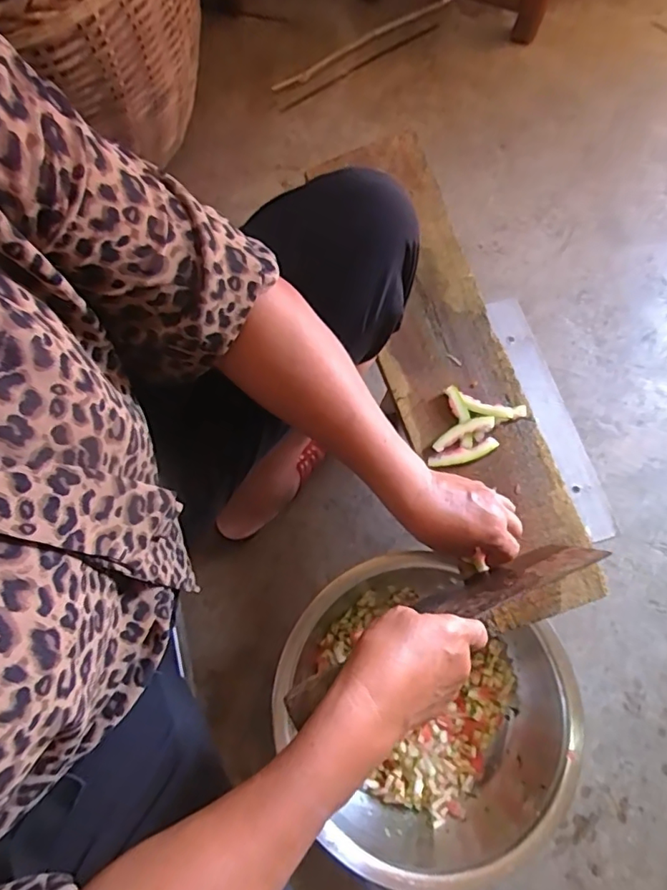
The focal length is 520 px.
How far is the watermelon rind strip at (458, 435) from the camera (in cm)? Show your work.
Endpoints: (431, 446), (494, 420)
Actual size ≈ 7.4 cm
Apparent size = √((494 - 431)² + (446 - 420)²) = 68 px
Distance from the camera = focal length · actual size / apparent size = 520 · 7.4 / 68 = 56.6 cm
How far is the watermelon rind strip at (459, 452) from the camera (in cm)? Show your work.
Endpoints: (428, 466), (499, 443)
Actual size ≈ 8.1 cm
Apparent size = √((499 - 428)² + (466 - 443)²) = 75 px
Distance from the camera = focal length · actual size / apparent size = 520 · 8.1 / 75 = 56.2 cm
